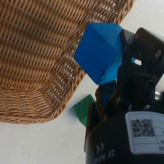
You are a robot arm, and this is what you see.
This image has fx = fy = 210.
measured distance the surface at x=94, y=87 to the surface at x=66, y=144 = 18.8 cm.
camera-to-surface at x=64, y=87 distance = 37.0 cm.
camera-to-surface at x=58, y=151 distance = 55.2 cm.
